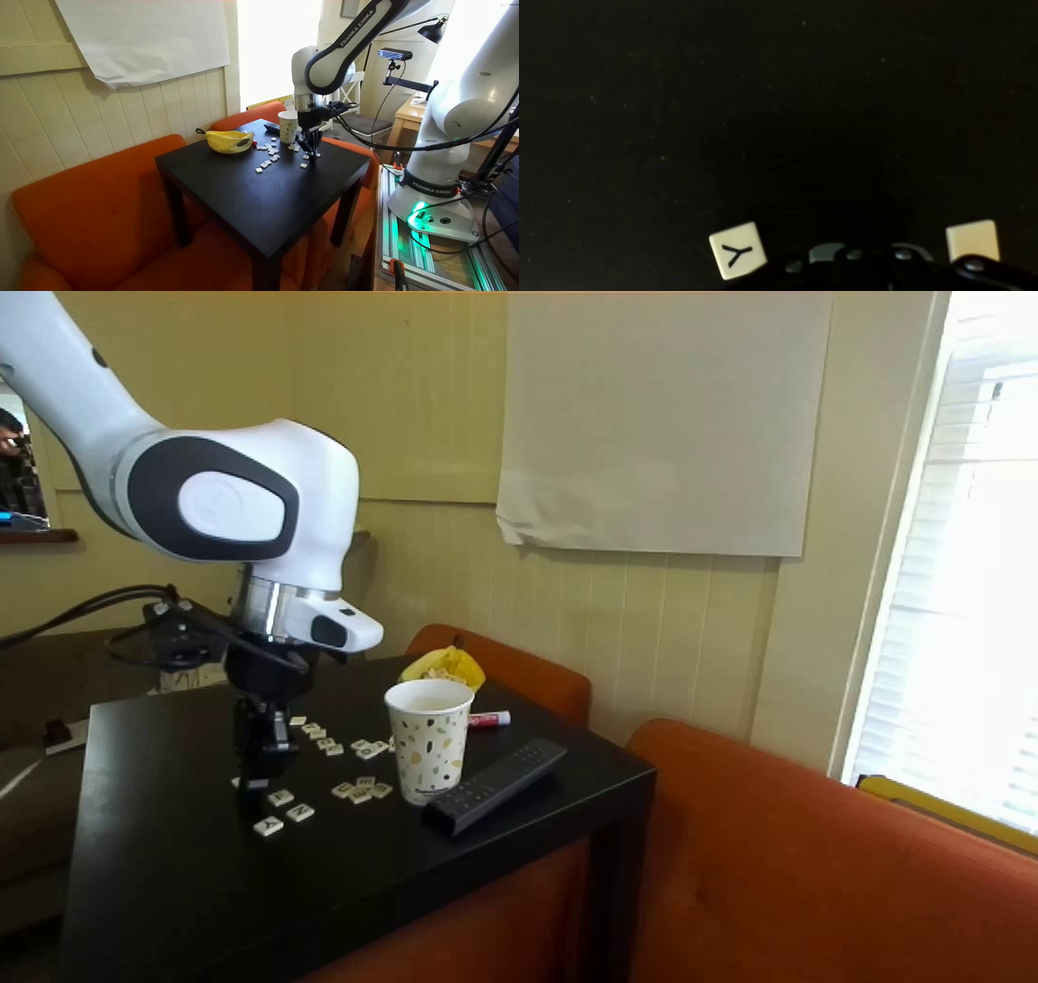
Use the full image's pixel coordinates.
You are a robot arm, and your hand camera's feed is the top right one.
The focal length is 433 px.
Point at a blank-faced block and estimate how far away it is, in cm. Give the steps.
Location: (972, 241)
Opposite edges: (947, 246), (998, 239)
Apparent span = √((998 - 947)² + (246 - 239)²) = 51 px
True span ≈ 2.1 cm
Distance = focal length · true span / apparent span = 433 · 2.1 / 51 = 17.8 cm
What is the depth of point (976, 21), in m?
0.17
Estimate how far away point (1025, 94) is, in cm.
17.1
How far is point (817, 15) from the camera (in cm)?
16.4
